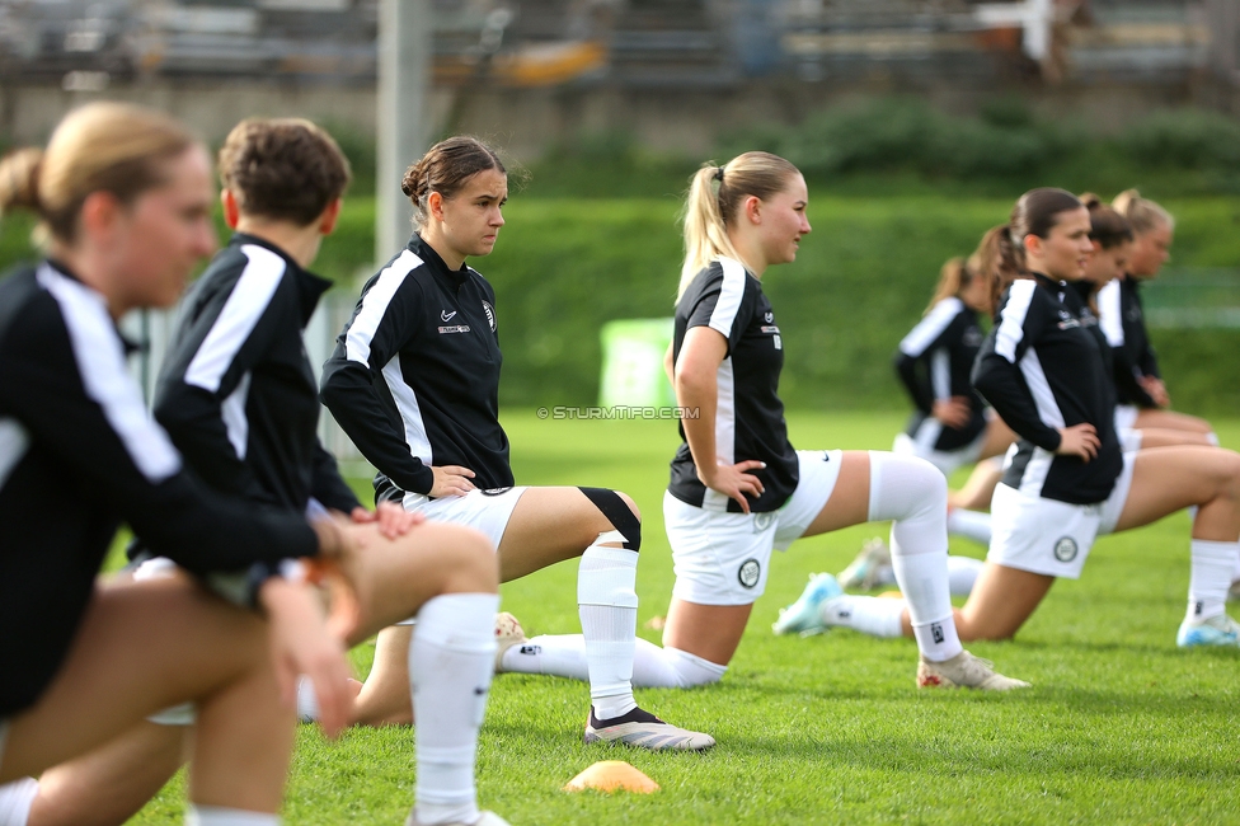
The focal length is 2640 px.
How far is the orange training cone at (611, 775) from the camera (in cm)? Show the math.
Opposite edges: (565, 785), (659, 788)
True span ~ 27.0 cm
Span in pixels = sqrt((659 - 565)**2 + (788 - 785)**2) = 94 px
Depth = focal length * true span / span in pixels = 2640 * 27.0 / 94 = 758.3 cm
